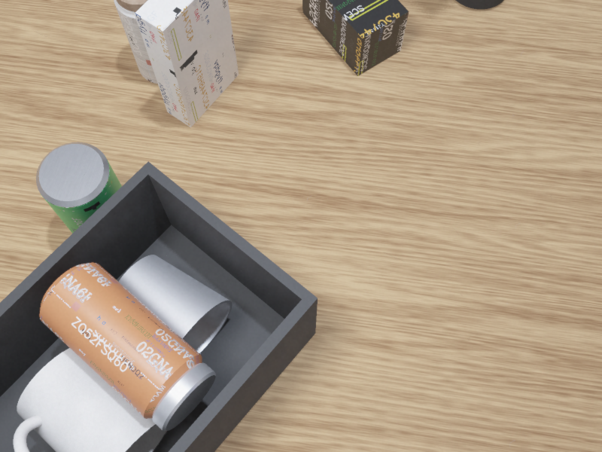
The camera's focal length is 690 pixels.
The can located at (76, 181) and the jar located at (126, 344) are sixteen centimetres apart.
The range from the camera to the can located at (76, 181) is sixty-two centimetres.
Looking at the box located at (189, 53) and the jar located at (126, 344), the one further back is the box.
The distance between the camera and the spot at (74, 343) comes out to fifty-six centimetres.
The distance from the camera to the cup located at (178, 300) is sixty-two centimetres.
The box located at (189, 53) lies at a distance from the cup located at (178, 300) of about twenty-five centimetres.
